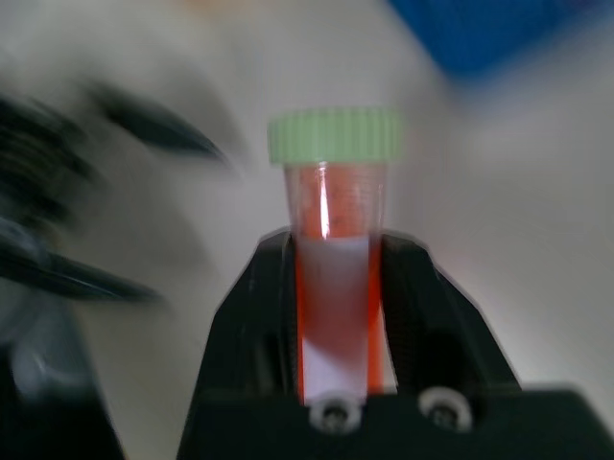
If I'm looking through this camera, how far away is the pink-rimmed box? Pink-rimmed box not found.
Find a ribbed pale-green screw cap and give the pixel. (333,134)
At which pixel can you see the orange tube, and how far away, in mm? (331,288), 92 mm
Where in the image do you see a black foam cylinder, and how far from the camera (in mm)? Not visible.
